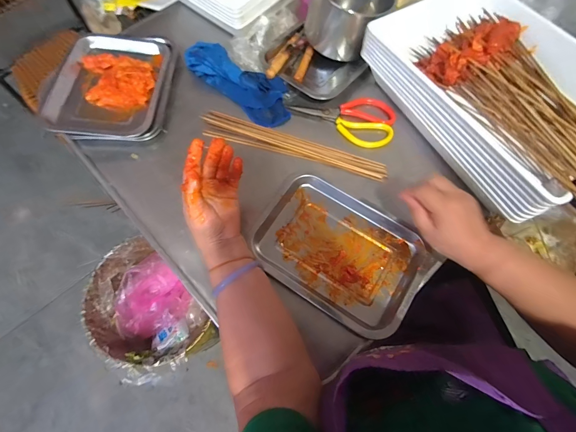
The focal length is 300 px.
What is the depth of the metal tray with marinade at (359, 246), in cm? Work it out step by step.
Edge pixels: (273, 205), (411, 302)
Physical size ≈ 26.1 cm
Apparent size = √((411 − 273)² + (302 − 205)²) = 169 px
Distance = focal length × physical size / apparent size = 300 × 26.1 / 169 = 46.3 cm
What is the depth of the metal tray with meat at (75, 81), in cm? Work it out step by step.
Edge pixels: (44, 90), (170, 90)
Physical size ≈ 23.6 cm
Apparent size = 170 − 44 = 126 px
Distance = focal length × physical size / apparent size = 300 × 23.6 / 126 = 56.2 cm
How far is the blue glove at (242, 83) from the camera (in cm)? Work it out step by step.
Edge pixels: (195, 43), (289, 119)
Physical size ≈ 23.0 cm
Apparent size = √((289 − 195)² + (119 − 43)²) = 121 px
Distance = focal length × physical size / apparent size = 300 × 23.0 / 121 = 57.0 cm
